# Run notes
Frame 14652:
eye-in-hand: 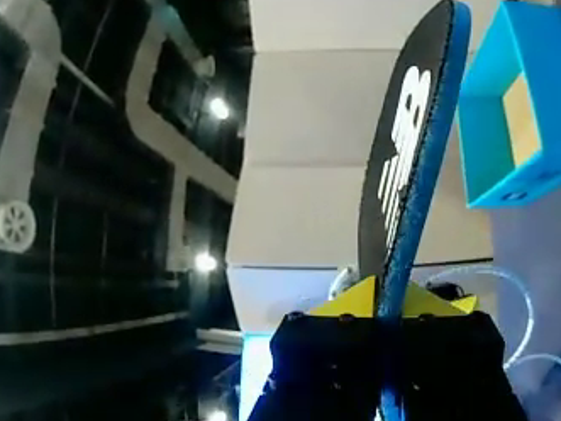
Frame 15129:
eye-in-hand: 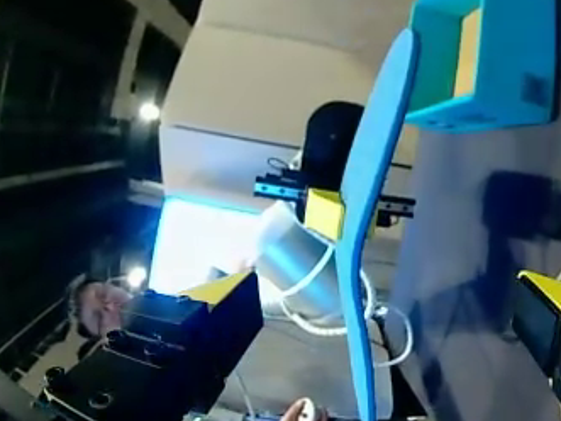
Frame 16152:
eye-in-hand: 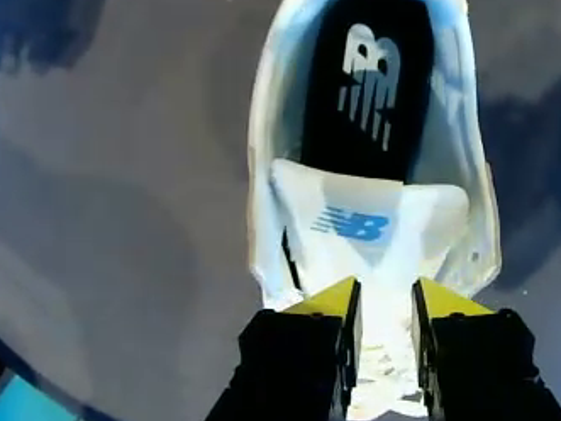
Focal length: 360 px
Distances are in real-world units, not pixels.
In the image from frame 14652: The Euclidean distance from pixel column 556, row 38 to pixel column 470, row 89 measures 1.1 ft.
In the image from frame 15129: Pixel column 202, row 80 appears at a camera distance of 6.3 ft.
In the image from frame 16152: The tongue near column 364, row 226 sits 0.4 ft from the camera.
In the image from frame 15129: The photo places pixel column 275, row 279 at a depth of 1.6 ft.
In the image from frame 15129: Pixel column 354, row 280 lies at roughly 0.6 ft from the camera.
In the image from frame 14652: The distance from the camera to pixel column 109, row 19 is 11.9 ft.
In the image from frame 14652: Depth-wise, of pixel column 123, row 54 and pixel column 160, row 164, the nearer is pixel column 123, row 54.
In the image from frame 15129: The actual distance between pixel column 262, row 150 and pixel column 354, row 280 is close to 5.8 ft.
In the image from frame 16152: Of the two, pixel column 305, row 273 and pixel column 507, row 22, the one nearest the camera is pixel column 305, row 273.
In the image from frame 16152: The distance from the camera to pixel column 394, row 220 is 0.3 ft.
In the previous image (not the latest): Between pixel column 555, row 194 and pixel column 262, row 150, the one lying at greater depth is pixel column 262, row 150.
